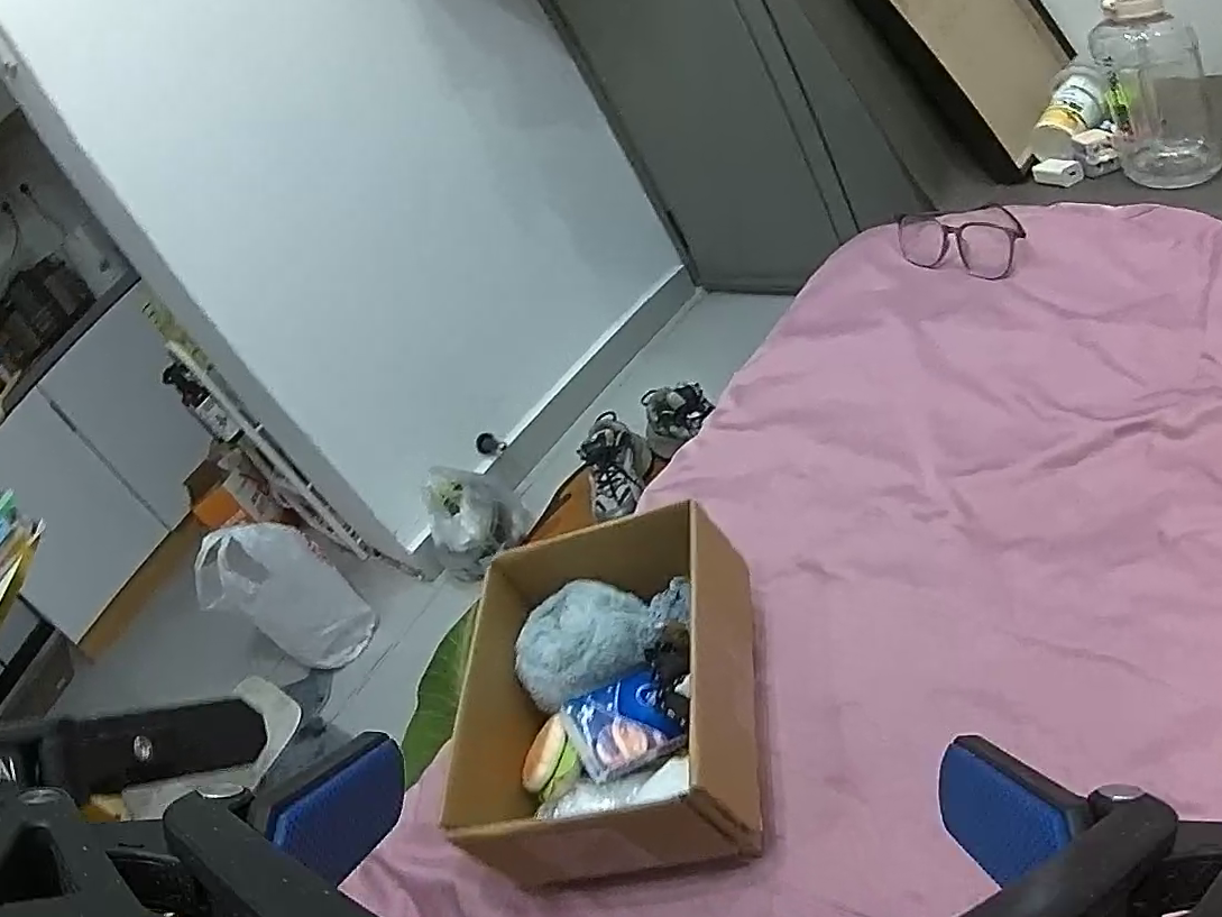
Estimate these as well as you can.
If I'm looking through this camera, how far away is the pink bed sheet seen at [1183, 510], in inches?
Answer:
Approximately 17.0 inches.
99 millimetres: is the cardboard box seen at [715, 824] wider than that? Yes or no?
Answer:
Yes.
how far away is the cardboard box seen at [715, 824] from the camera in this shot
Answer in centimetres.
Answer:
Approximately 39.8 centimetres.
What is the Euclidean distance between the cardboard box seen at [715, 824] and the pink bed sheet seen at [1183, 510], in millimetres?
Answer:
Approximately 326 millimetres.
